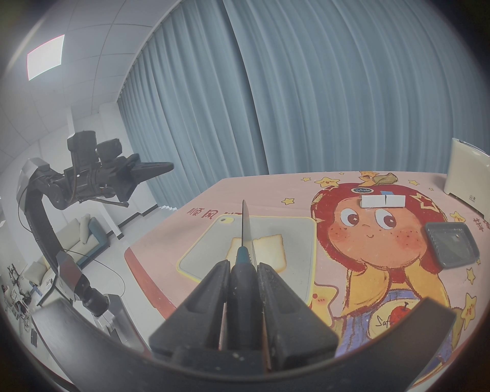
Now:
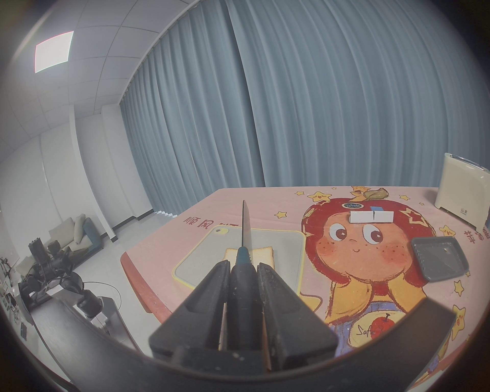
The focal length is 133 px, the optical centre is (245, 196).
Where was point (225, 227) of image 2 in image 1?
[231, 216]
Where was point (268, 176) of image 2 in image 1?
[271, 164]
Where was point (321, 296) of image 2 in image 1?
[337, 286]
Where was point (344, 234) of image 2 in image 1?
[356, 219]
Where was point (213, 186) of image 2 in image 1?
[216, 176]
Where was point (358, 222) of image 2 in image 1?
[369, 207]
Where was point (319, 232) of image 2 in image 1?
[330, 218]
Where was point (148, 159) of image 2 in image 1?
[149, 154]
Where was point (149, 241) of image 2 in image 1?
[153, 235]
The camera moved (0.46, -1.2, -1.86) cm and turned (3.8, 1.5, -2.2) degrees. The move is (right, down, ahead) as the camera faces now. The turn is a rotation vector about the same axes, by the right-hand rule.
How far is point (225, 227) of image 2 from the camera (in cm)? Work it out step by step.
Match in image 1: (231, 216)
Lens distortion: small
Without the rotation = (231, 216) rotated by (-3.8, -1.5, 2.2) degrees = (226, 225)
Shift in y = 225 - 227 = -2 px, too small to triangulate
Depth: about 38.1 cm
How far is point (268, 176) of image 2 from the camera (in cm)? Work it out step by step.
Match in image 1: (271, 164)
Lens distortion: small
Without the rotation = (271, 164) rotated by (-3.8, -1.5, 2.2) degrees = (268, 174)
Shift in y = 174 - 176 = -2 px, too small to triangulate
Depth: about 109.1 cm
